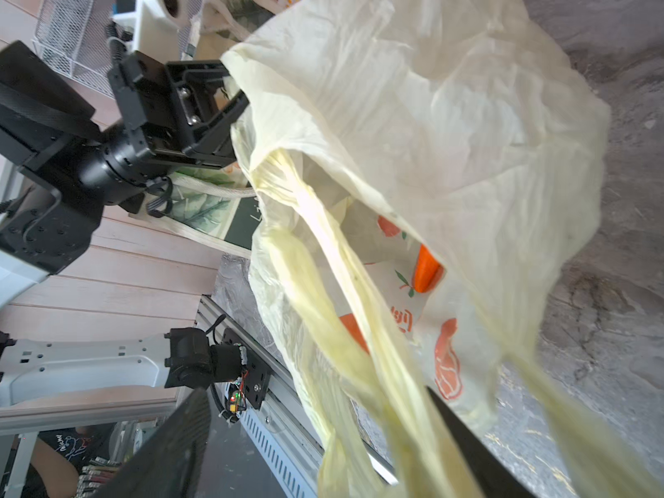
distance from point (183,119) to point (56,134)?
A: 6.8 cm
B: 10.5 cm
B
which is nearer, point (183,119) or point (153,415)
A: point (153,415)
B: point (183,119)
B
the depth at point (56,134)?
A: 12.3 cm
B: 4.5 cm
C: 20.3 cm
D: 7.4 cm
C
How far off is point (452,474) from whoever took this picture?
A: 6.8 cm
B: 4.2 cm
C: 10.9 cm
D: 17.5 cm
A
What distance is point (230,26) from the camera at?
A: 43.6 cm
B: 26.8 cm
B
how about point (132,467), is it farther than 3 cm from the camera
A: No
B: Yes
B
